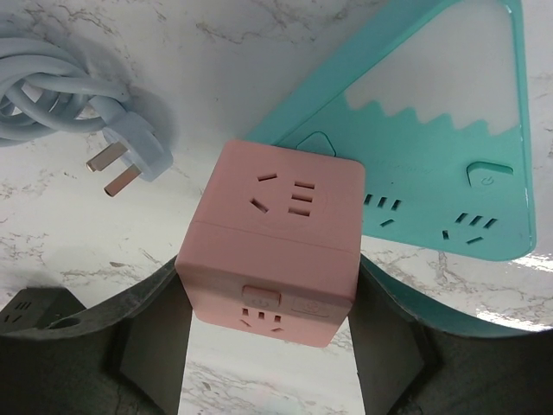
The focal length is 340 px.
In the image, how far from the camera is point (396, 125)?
118mm

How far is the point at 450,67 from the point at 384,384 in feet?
0.311

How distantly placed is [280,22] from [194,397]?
1.610 ft

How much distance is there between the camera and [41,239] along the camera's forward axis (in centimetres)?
28.6

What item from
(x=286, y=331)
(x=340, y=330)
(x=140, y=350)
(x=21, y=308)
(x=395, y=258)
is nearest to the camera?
(x=140, y=350)

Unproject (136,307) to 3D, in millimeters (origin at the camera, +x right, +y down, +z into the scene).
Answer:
(-35, 25, 85)

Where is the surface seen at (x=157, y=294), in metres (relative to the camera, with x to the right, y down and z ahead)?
(-0.033, 0.024, 0.095)

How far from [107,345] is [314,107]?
0.097 meters

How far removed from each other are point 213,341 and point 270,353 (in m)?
0.060

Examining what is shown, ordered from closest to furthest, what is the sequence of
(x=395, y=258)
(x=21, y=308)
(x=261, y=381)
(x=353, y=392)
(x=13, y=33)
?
(x=13, y=33) < (x=395, y=258) < (x=21, y=308) < (x=353, y=392) < (x=261, y=381)

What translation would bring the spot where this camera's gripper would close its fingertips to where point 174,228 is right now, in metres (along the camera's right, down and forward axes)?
(-0.070, -0.006, 0.094)

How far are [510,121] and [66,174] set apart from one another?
24.8 cm

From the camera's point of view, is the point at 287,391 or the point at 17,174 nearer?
the point at 17,174

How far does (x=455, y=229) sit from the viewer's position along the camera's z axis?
6.12 inches

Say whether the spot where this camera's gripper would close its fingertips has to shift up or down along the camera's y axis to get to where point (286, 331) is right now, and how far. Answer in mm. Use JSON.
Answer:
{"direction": "down", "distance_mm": 29}

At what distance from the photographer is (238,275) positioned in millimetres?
107

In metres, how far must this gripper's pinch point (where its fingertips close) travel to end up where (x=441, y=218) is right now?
0.079

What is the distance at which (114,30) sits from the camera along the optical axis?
0.520 ft

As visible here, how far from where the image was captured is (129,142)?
0.164 meters

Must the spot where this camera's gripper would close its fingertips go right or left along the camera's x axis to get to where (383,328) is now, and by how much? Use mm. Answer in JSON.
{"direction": "right", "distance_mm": 31}

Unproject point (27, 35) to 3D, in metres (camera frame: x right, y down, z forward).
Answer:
(-0.124, -0.086, 0.168)

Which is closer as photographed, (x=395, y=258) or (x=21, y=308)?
(x=395, y=258)

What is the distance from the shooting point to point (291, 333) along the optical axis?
135mm

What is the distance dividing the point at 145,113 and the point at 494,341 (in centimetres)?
18.6

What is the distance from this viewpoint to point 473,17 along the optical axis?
0.096 meters

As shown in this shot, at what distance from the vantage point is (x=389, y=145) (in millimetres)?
125

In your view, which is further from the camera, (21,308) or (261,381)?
(261,381)
